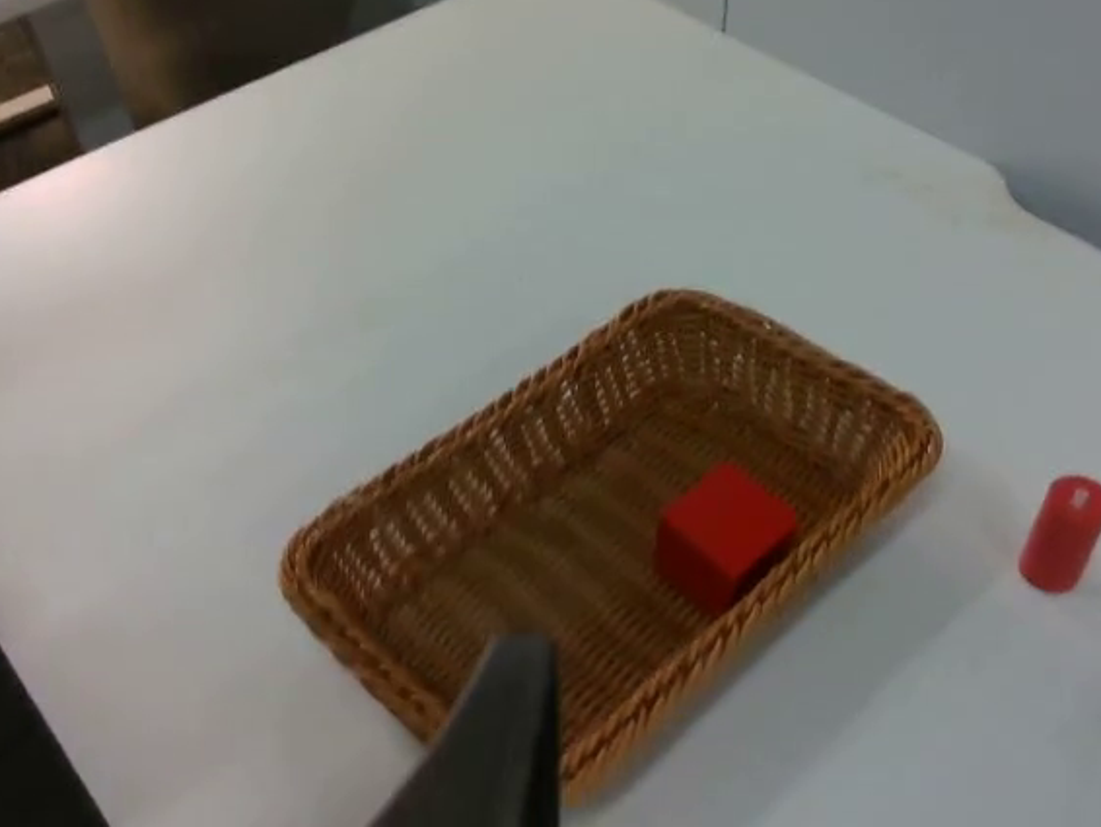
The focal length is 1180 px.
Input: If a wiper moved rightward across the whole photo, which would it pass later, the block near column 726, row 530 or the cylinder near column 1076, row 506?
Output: The cylinder
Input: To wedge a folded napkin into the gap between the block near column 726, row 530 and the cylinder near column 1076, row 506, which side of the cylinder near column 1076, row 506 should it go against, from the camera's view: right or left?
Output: Left
